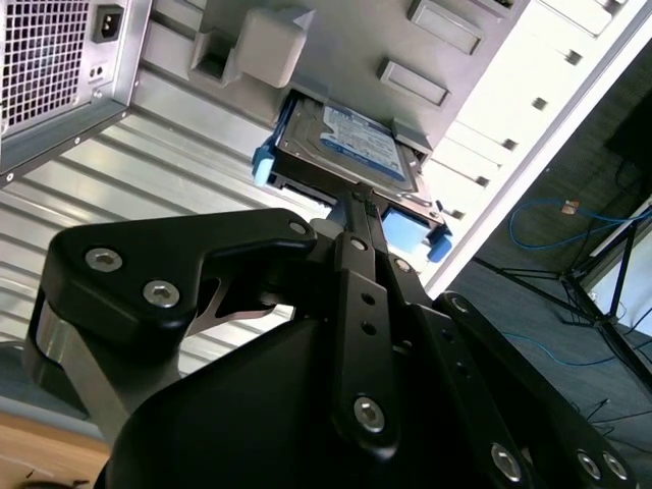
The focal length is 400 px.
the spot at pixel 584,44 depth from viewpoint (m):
0.312
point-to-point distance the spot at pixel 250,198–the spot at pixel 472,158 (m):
0.212
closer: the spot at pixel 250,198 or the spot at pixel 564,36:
spot at pixel 564,36
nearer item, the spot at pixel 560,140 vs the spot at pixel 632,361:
spot at pixel 560,140
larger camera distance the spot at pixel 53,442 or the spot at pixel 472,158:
spot at pixel 53,442
